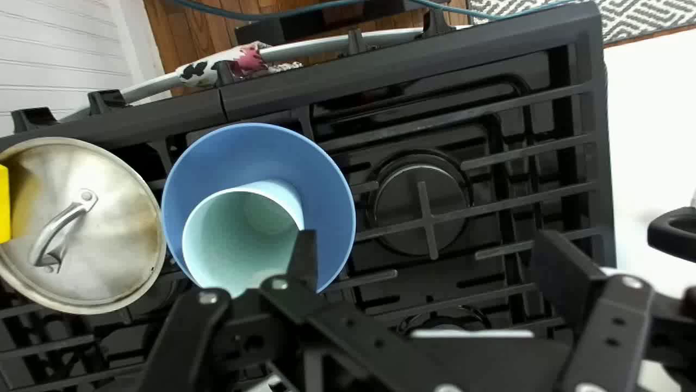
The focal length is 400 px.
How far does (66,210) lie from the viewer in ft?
1.271

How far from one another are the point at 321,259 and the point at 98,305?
26.6 cm

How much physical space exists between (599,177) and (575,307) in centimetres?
34.1

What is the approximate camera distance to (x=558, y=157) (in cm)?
43.1

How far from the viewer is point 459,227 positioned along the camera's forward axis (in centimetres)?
44.4

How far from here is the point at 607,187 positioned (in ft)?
1.354

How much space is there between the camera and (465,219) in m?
0.428

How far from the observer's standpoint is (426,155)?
1.423 ft

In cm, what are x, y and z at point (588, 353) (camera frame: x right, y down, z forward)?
(4.8, 3.1, 8.0)

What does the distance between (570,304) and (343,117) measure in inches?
12.42

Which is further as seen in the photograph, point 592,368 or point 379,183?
point 379,183

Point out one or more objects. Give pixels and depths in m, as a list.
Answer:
- stove (414, 64): 0.389 m

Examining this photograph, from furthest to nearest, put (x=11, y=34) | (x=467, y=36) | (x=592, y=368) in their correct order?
(x=11, y=34)
(x=467, y=36)
(x=592, y=368)

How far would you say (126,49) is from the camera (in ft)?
3.676

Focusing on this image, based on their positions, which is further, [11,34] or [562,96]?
[11,34]

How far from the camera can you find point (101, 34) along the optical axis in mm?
1021

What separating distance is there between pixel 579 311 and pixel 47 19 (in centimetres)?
108.7

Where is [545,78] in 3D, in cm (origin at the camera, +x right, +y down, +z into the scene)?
(20.0, -12.4, 41.0)
